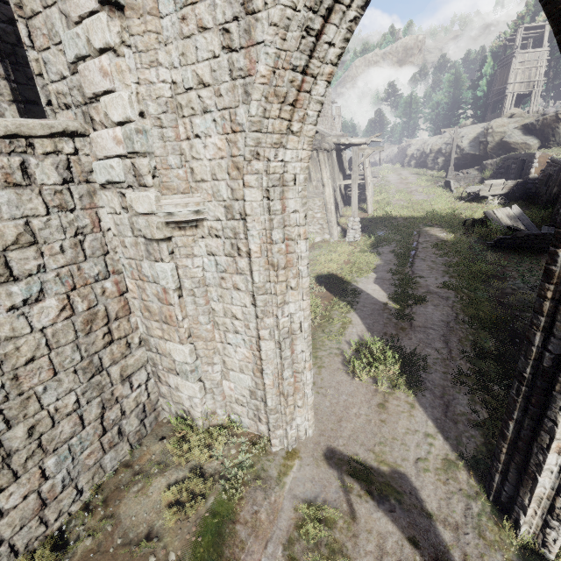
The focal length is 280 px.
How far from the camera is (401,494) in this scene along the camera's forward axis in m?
4.63

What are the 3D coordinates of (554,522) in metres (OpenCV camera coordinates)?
(3.54, 3.13, 3.62)

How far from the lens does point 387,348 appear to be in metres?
6.93

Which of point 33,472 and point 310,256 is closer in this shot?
point 33,472

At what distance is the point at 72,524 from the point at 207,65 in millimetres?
7710

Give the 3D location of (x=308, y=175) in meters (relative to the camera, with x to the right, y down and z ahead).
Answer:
(1.58, -5.80, 15.53)

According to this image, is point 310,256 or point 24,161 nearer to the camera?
point 24,161

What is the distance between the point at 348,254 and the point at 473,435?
9643mm

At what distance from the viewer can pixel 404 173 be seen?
1369 inches

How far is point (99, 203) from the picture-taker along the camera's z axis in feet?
16.1

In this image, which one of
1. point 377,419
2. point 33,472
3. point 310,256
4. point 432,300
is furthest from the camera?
point 310,256

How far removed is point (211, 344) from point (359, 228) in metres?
12.6

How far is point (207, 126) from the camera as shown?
13.2 ft

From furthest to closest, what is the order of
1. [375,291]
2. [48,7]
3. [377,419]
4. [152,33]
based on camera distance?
[375,291] → [377,419] → [48,7] → [152,33]

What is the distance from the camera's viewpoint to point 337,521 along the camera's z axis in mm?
4402

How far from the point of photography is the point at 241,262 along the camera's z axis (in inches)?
181

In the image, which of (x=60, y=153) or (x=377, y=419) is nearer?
(x=60, y=153)

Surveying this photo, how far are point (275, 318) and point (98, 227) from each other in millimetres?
3514

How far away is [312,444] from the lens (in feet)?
18.1

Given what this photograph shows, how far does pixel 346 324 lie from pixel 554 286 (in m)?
5.88

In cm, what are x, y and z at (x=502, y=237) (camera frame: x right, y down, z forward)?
(992, -190, 1252)

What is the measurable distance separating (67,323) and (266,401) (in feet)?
11.9

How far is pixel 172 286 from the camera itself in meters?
4.87
